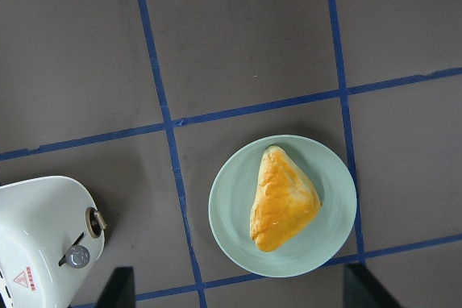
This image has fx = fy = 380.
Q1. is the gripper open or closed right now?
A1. it looks open, with its two dark fingertips spread apart.

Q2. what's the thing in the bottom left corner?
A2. a white appliance with knobs

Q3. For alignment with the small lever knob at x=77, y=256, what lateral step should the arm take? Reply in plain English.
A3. The side offset from the fingertips to the small lever knob at x=77, y=256 works out to 146 mm to the left.

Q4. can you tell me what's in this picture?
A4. a golden-brown pastry sits on a pale green plate on grey tiles with blue lines, with a white appliance to the left and blurry dark gripper tips at the bottom edge.

